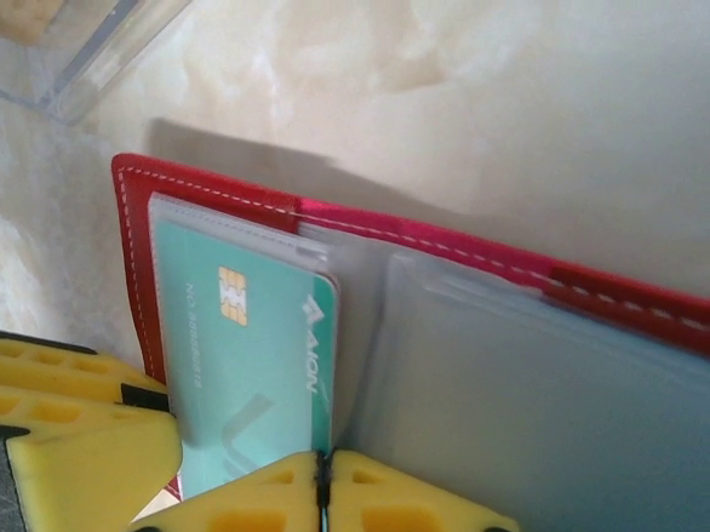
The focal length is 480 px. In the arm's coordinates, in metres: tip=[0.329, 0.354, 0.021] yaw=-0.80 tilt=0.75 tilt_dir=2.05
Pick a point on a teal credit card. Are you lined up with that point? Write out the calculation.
Teal credit card: at (256, 352)
Going straight down, the gripper lands at: (353, 457)
Gap right in the image ≈ -0.014 m
Gap up in the image ≈ 0.022 m
Image right, in the arm's axes = (cos(yaw), sin(yaw)) = (cos(-0.80), sin(-0.80)) = (0.697, -0.717)
Image up, in the arm's axes = (-sin(yaw), cos(yaw)) = (0.717, 0.697)
Move = gap right × image right + gap up × image up = -0.014 × (0.697, -0.717) + 0.022 × (0.717, 0.697) = (0.006, 0.025) m
New position = tip + move = (0.329, 0.354) + (0.006, 0.025) = (0.335, 0.379) m
Length of the move = √(0.006² + 0.025²) = 0.026 m
Lined up (within 0.02 m)? 0.026 ≥ 0.02, so no
